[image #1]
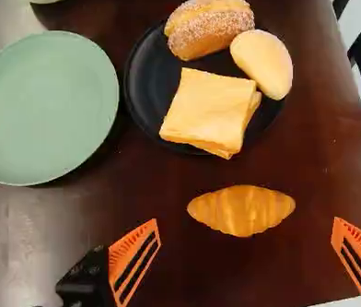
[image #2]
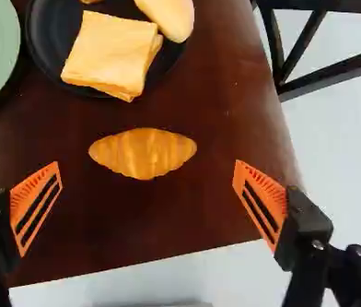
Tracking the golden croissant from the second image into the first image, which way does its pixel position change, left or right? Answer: right
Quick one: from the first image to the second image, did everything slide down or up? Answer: up
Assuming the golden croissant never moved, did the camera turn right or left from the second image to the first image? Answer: left
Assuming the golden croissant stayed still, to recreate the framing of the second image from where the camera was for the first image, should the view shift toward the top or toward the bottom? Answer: toward the bottom
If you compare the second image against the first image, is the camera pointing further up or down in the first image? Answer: up
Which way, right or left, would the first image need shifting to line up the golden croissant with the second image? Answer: left
